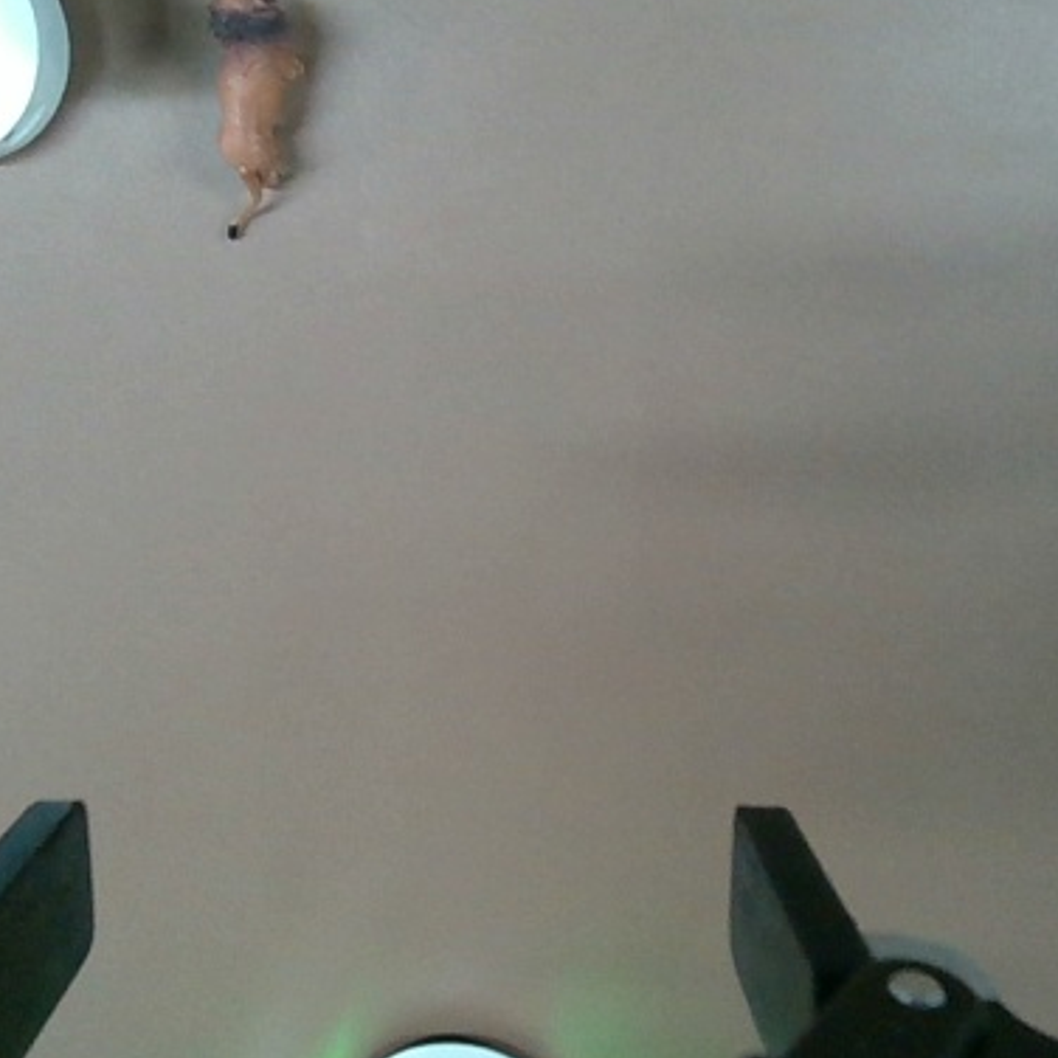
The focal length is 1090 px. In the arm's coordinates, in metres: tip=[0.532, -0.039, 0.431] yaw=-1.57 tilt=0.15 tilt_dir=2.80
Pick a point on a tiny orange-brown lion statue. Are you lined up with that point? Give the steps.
Tiny orange-brown lion statue: at (251, 26)
Going straight down, the gripper lands at: (501, 397)
Gap right in the picture: about -0.108 m
Gap up in the picture: about 0.181 m
Picture right, in the arm's axes = (cos(yaw), sin(yaw)) = (cos(-1.57), sin(-1.57)) = (0.001, -1.000)
Picture up, in the arm's axes = (-sin(yaw), cos(yaw)) = (1.000, 0.001)
Move = gap right * picture right + gap up * picture up = -0.108 * (0.001, -1.000) + 0.181 * (1.000, 0.001) = (0.181, 0.108) m
New position = tip + move = (0.532, -0.039) + (0.181, 0.108) = (0.713, 0.069) m
Length of the move = sqrt(0.181^2 + 0.108^2) = 0.211 m
Lined up (within 0.02 m)? 0.211 >= 0.02, so no
